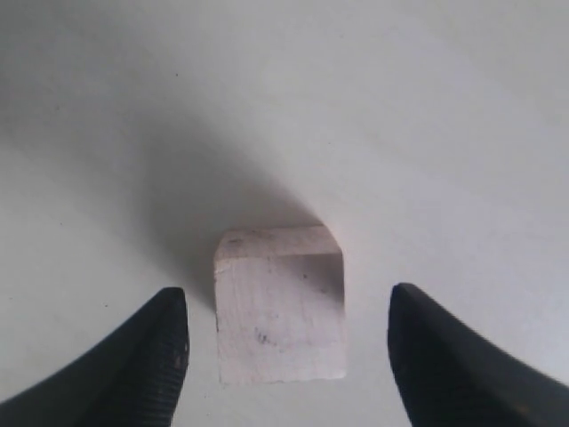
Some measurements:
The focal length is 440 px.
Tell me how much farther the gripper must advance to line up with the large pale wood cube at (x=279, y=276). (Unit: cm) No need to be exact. 1 cm.
